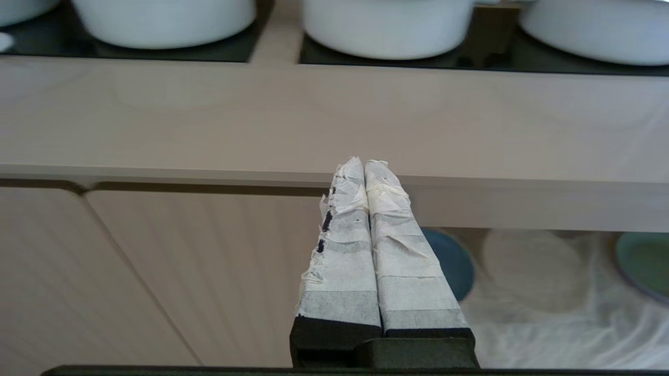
Would you say the spot at pixel column 408, row 80 sits under 300 mm away from the camera?
No
how far between the spot at pixel column 586, row 39 and the spot at pixel column 149, row 348
Measure in mm. Reply in plain English.
Straight-line distance, the spot at pixel column 586, row 39 to the spot at pixel column 149, row 348: 1086 mm.
What is the depth separation between the spot at pixel column 446, row 101 and the spot at pixel column 149, row 348, the farther of the two in mm? Use a full sentence.
The camera's distance to the spot at pixel column 149, row 348 is greater than its distance to the spot at pixel column 446, row 101 by 253 mm.
Quick sanity check: the spot at pixel column 376, row 67 more than 300 mm out from the camera?
Yes
Camera distance of the spot at pixel column 262, row 16 in mm? Use a full sentence.
The depth at the spot at pixel column 262, row 16 is 739 mm.
The spot at pixel column 586, row 39 — depth in mm? Use a full sentence.
The spot at pixel column 586, row 39 is at a depth of 606 mm.
Depth to the spot at pixel column 251, row 204, please. Measure in mm. Use a full sentence.
The depth of the spot at pixel column 251, row 204 is 417 mm.
